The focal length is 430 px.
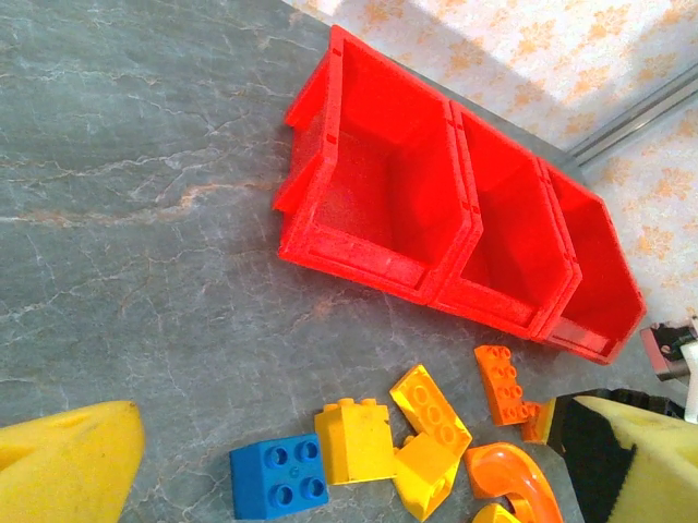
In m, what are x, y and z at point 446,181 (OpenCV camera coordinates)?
(0.078, -0.061, 0.324)

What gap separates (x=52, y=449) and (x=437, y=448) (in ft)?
0.796

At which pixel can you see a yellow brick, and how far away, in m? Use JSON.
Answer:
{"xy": [352, 439], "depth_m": 0.229}

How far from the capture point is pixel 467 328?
0.373 meters

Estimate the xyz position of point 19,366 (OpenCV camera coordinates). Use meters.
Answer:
(-0.144, 0.046, 0.188)

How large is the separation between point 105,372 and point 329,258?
13.8 centimetres

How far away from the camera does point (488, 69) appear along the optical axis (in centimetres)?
59.9

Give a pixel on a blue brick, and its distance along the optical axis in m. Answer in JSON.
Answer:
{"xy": [278, 476], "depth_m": 0.193}

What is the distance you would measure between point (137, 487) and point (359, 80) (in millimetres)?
310

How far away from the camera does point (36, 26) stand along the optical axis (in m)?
0.269

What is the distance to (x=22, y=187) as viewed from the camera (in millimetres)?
222

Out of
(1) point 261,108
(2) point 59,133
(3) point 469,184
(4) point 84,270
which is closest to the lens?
(4) point 84,270

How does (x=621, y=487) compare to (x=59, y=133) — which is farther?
(x=59, y=133)

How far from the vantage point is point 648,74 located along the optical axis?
2.131 ft

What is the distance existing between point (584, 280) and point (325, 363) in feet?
1.093

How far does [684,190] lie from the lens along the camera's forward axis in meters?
0.654

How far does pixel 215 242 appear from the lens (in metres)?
0.272

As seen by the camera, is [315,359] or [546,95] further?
[546,95]

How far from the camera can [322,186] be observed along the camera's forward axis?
25.0 cm
